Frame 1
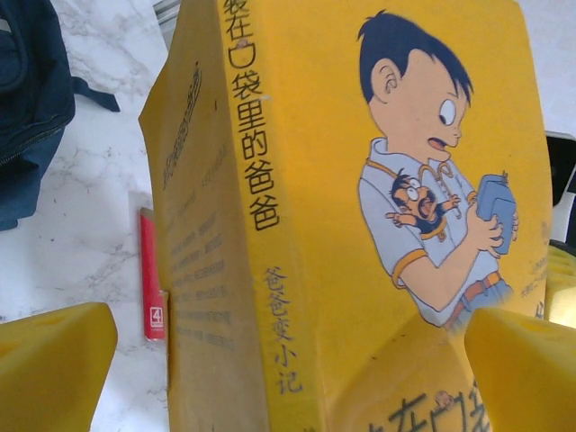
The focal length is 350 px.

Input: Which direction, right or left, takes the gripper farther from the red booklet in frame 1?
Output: right
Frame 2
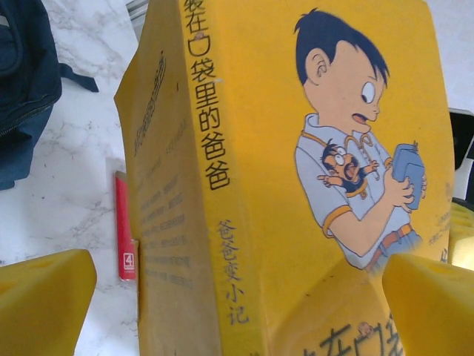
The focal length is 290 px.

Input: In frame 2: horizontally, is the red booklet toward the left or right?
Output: left
